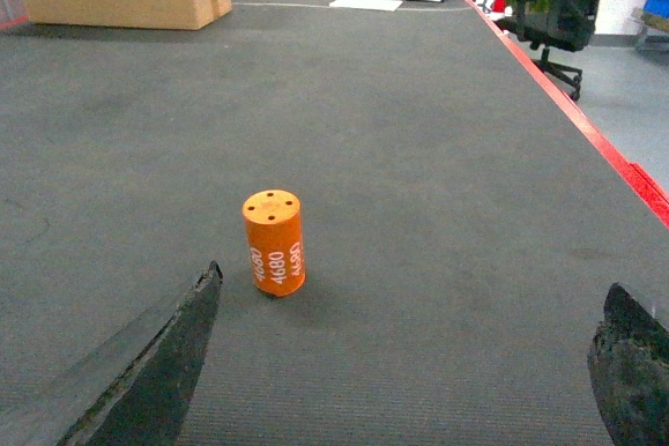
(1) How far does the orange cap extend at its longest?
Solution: roughly 9.0 cm
